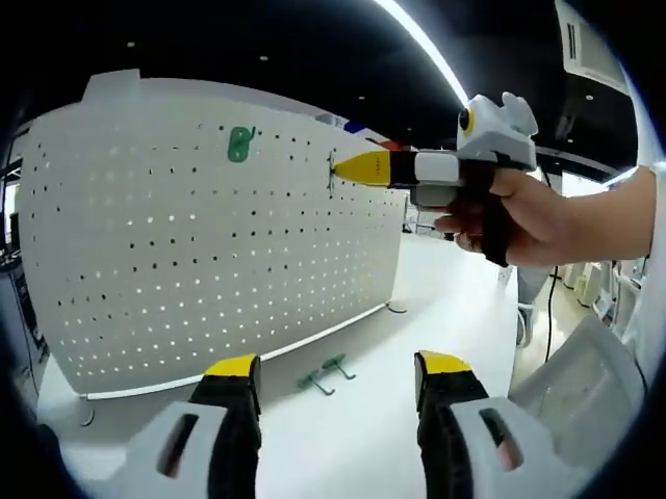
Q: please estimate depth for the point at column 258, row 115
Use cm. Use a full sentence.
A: The z-distance from the camera to the point at column 258, row 115 is 22.4 cm.
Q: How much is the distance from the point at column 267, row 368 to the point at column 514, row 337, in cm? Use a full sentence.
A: The point at column 267, row 368 and the point at column 514, row 337 sit about 54.6 cm from each other.
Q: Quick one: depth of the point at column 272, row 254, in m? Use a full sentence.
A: Looking through the camera, the point at column 272, row 254 is about 0.292 m away.
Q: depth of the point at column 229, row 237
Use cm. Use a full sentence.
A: Along the camera's viewing axis, the point at column 229, row 237 is 24.3 cm out.
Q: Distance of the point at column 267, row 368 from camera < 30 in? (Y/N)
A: Y
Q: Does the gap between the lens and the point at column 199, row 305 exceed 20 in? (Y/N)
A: N
